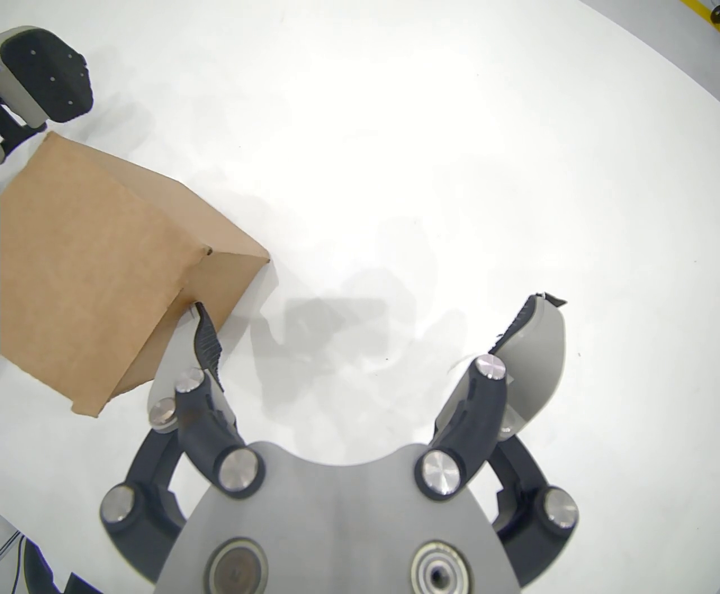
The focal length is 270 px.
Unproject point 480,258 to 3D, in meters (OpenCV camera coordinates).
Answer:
(0.090, -0.018, 0.179)

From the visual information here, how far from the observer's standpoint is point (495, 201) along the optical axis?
0.180 m

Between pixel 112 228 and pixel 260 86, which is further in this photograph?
pixel 260 86

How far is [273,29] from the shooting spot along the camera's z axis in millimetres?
186

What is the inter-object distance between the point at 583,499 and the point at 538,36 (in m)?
0.345

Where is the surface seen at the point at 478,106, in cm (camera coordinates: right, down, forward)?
(9.4, -12.6, 18.2)

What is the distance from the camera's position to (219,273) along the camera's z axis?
0.394 ft

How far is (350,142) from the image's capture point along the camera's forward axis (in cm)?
18.3

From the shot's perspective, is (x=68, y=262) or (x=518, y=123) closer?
(x=68, y=262)

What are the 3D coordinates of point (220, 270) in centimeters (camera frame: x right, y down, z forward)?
(-5.6, -0.6, 11.8)

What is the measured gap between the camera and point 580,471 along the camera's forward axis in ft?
0.569

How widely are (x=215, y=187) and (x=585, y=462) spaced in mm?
326

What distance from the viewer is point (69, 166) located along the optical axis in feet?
0.305

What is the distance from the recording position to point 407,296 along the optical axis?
0.179 meters

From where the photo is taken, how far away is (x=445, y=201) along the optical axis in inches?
7.11

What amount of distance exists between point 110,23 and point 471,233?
0.320 meters

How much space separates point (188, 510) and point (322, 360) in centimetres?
14.3

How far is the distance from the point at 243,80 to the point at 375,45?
0.319 ft

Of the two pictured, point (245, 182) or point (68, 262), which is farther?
point (245, 182)

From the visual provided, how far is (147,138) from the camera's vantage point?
0.608 feet

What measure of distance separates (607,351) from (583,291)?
1.84 inches
